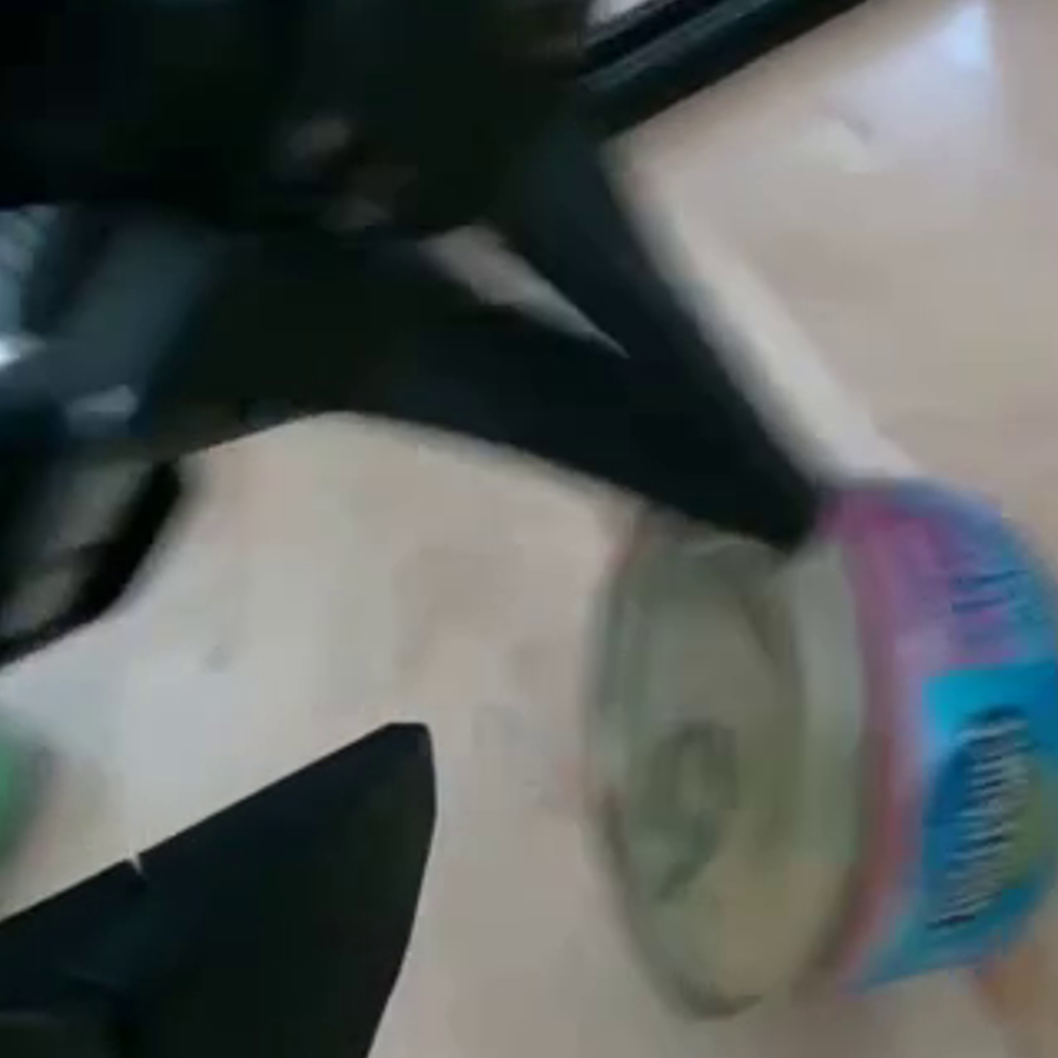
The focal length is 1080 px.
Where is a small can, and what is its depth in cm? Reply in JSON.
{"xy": [850, 741], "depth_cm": 12.8}
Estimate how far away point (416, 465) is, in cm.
34.6
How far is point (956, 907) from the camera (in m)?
0.133
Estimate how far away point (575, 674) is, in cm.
26.1
